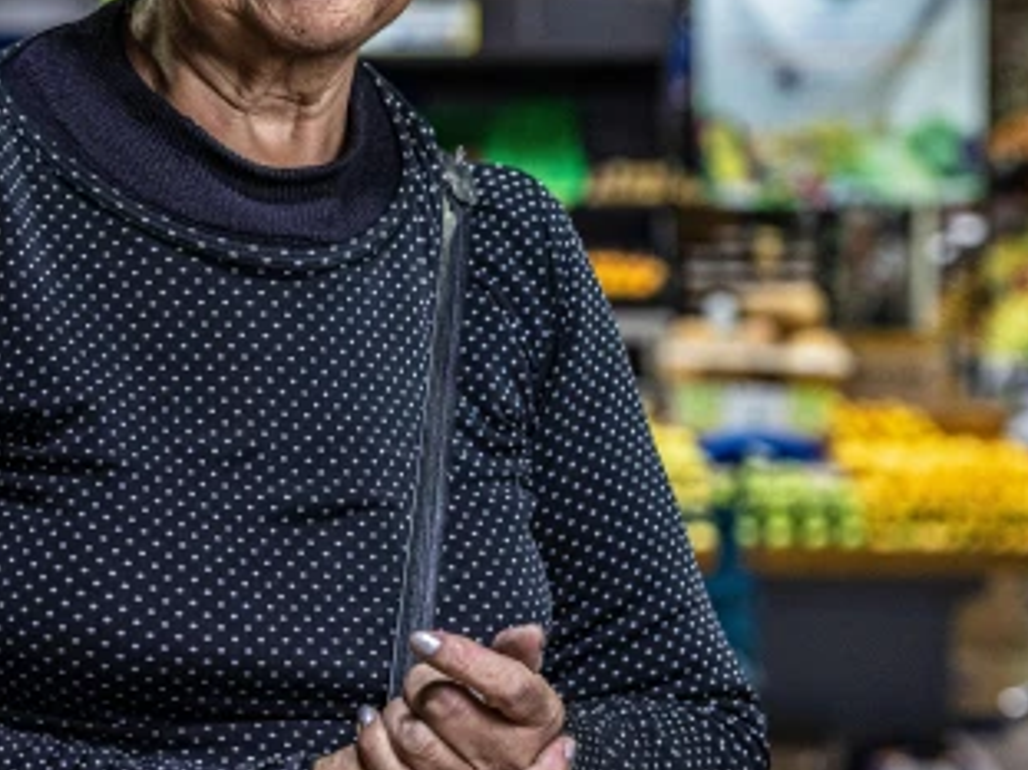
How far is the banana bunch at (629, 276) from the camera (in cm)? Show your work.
Opposite edges: (592, 269), (671, 269)
True span ≈ 31.7 cm
Apparent span = 671 − 592 = 79 px
Focal length ≈ 2830 px
Depth = focal length × true span ÷ apparent span = 2830 × 31.7 ÷ 79 = 1135.6 cm
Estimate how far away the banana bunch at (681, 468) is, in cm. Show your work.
Opposite edges: (669, 421), (706, 513)
True span ≈ 26.3 cm
Apparent span = √((706 − 669)² + (513 − 421)²) = 99 px
Depth = focal length × true span ÷ apparent span = 2830 × 26.3 ÷ 99 = 751.8 cm
